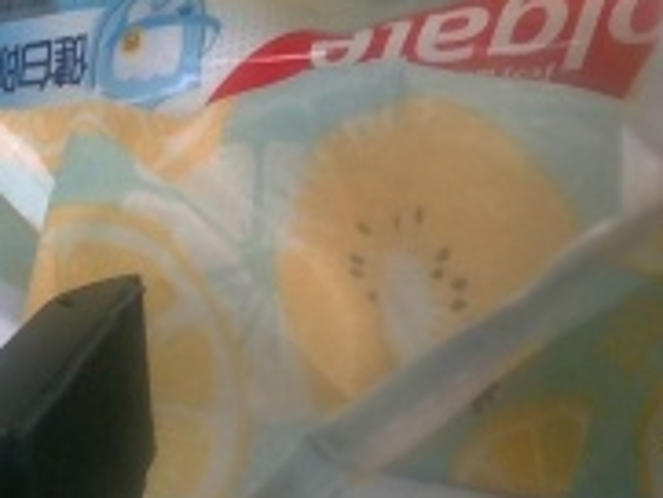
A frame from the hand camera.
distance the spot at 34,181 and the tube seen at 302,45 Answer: 0.062 m
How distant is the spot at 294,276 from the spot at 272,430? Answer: Around 0.020 m.
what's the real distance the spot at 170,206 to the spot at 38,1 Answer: 0.081 m
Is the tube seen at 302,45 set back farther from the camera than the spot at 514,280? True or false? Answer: true
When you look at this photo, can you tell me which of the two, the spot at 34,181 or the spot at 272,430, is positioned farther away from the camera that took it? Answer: My answer is the spot at 34,181.
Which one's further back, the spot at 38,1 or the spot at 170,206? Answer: The spot at 38,1 sits farther back.
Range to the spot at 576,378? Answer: It's 0.106 m away.
